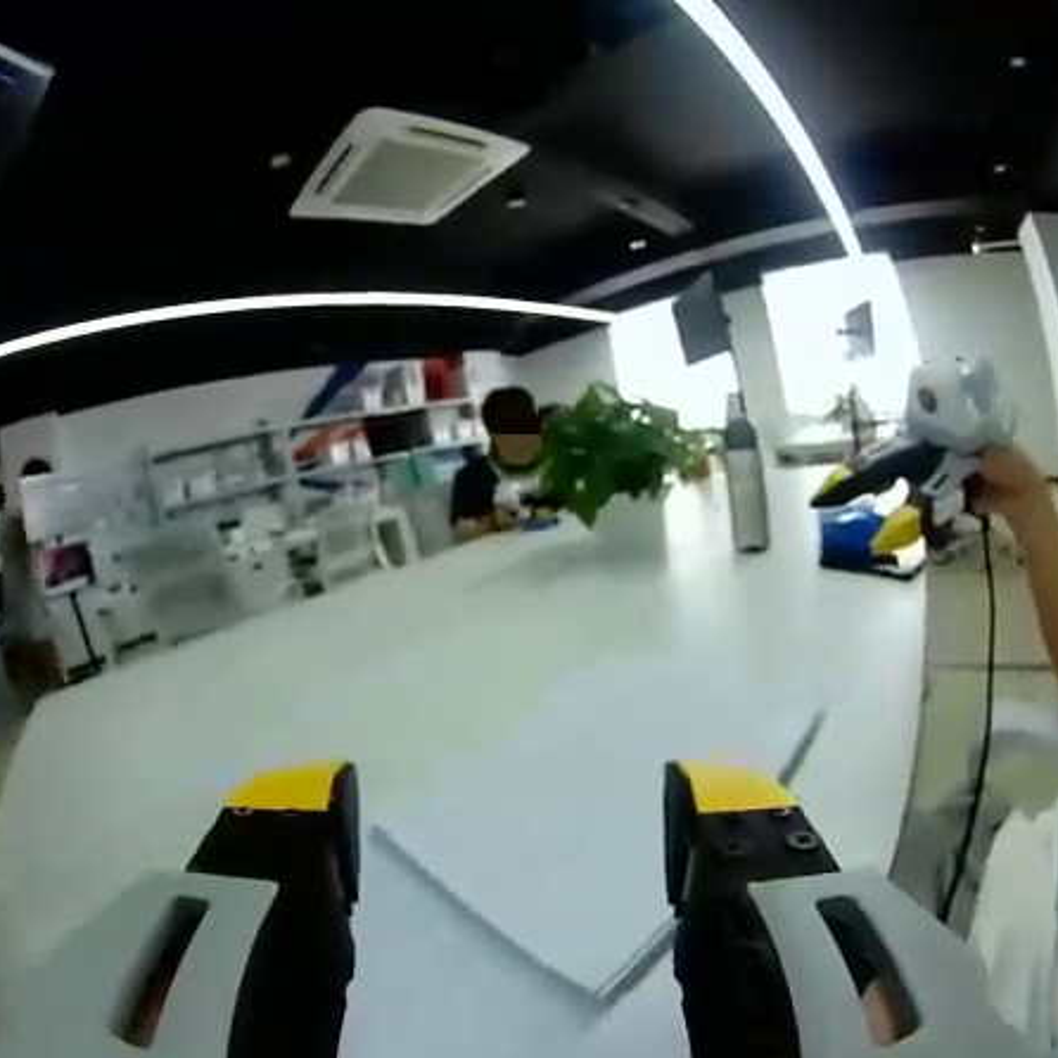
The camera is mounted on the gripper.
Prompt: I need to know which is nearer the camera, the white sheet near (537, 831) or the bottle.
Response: white sheet

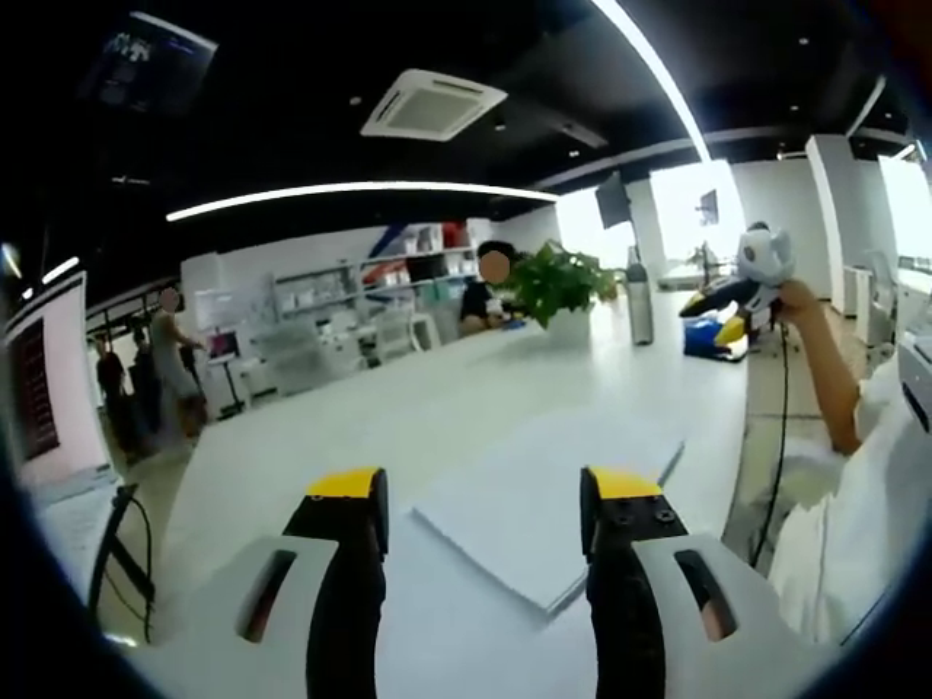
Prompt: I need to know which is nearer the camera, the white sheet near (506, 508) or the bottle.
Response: white sheet

